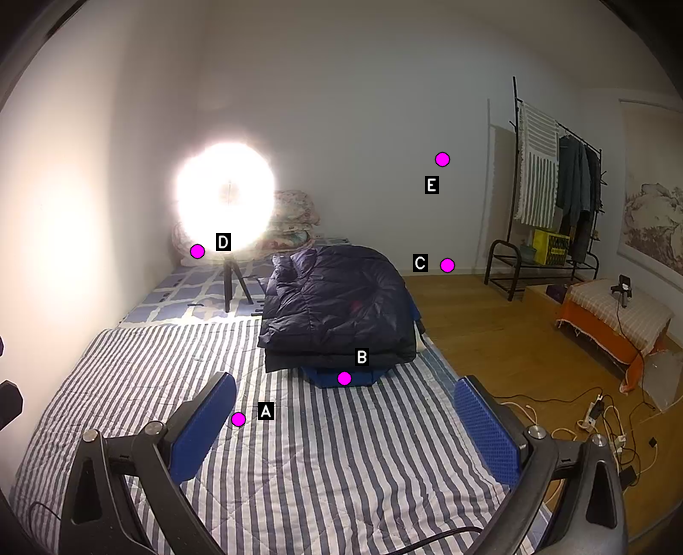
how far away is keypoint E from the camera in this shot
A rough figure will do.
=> 1.72 m.
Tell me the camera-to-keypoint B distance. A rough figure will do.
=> 0.47 m.
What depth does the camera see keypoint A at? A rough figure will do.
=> 0.39 m.
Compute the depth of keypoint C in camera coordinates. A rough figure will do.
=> 2.04 m.
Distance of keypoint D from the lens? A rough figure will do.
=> 1.12 m.
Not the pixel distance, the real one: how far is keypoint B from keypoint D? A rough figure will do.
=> 1.02 m.
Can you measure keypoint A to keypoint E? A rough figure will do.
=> 2.05 m.
